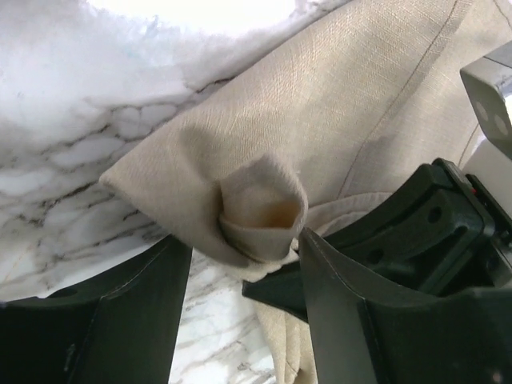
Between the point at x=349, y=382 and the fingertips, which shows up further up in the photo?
the fingertips
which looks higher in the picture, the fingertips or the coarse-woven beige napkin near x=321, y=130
the coarse-woven beige napkin near x=321, y=130
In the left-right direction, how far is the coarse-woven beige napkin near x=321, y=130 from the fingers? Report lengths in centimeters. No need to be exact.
right: 4 cm
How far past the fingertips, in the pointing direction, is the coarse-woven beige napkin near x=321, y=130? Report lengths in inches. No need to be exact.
2 in
